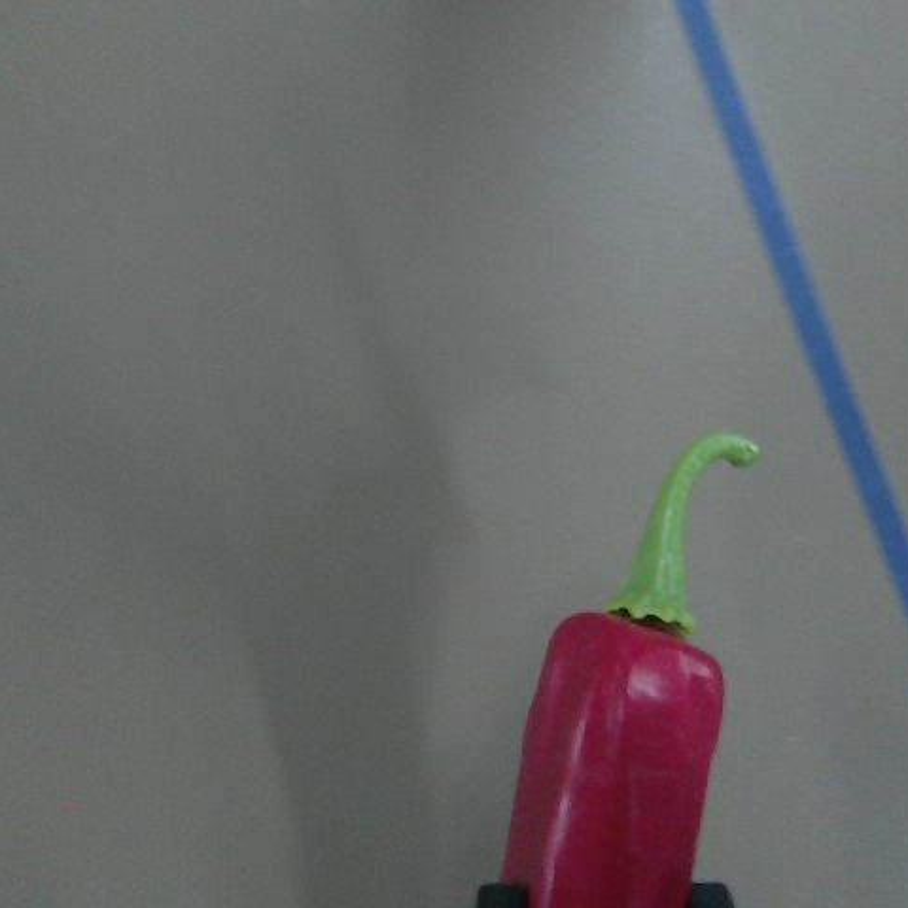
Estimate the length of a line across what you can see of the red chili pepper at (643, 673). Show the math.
Real span ≈ 3.0 cm
Endpoints: (546, 657), (722, 686)
Apparent span = sqrt((722 - 546)^2 + (686 - 657)^2) = 178 px
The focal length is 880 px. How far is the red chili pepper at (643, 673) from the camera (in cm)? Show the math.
Depth = focal length * real span / apparent span = 880 * 3.0 / 178 = 14.8 cm
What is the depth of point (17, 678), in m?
0.245
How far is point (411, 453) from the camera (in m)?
0.261
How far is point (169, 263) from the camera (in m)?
0.264
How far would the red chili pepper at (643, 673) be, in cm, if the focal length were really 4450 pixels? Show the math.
Depth = focal length * real span / apparent span = 4450 * 3.0 / 178 = 75.0 cm
